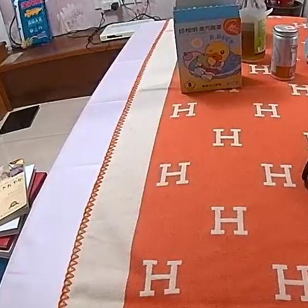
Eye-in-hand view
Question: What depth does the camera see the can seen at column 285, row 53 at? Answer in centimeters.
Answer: About 64.9 cm.

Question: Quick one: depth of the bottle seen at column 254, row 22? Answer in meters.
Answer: About 0.710 m.

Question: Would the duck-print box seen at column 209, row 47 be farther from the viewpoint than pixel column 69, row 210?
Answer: Yes.

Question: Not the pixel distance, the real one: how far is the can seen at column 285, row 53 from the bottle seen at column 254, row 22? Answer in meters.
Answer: About 0.116 m.

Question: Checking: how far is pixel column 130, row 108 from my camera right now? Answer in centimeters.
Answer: About 67.8 cm.

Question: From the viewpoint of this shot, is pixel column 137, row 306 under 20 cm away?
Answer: No.

